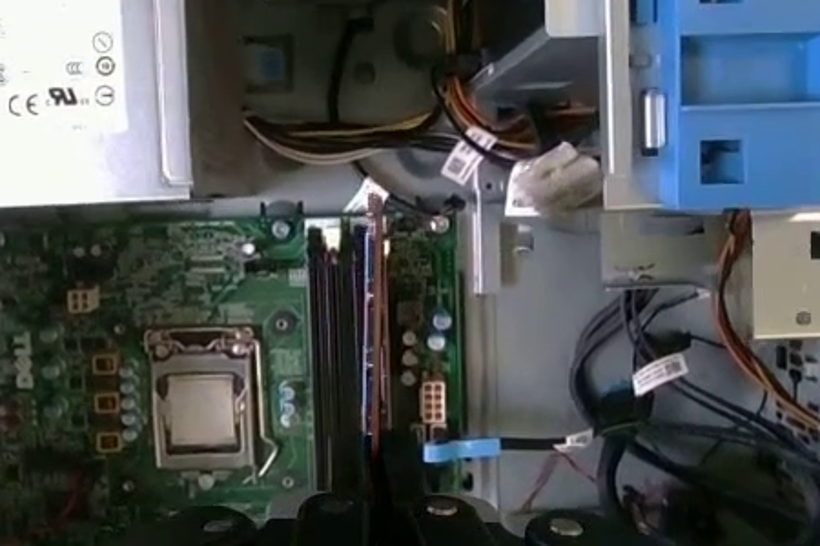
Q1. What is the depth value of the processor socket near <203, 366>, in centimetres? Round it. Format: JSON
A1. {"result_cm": 33}

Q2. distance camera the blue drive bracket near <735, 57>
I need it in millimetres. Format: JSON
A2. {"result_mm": 176}

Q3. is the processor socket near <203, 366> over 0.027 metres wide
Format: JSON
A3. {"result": true}

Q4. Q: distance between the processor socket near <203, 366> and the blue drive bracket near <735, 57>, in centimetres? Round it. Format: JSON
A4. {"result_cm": 24}

